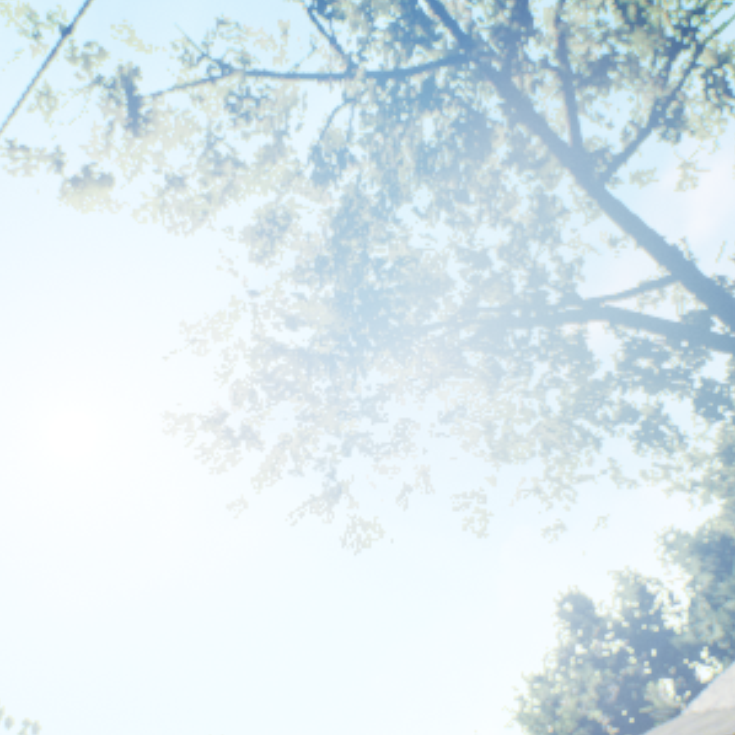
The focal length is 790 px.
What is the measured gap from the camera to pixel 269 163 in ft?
60.2

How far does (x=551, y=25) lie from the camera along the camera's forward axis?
58.7ft

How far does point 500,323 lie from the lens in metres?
20.6

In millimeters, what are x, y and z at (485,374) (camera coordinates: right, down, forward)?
(3397, 280, 23095)

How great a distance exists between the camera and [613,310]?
1832 centimetres

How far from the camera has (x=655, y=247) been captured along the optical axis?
16.4 metres

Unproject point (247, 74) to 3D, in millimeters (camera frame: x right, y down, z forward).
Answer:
(-2392, -5682, 15728)

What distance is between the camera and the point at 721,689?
28.5m

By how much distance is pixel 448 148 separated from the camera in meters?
18.4

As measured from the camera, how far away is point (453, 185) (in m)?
17.6

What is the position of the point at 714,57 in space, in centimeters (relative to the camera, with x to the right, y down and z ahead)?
(782, -695, 1863)

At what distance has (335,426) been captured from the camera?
19519 mm
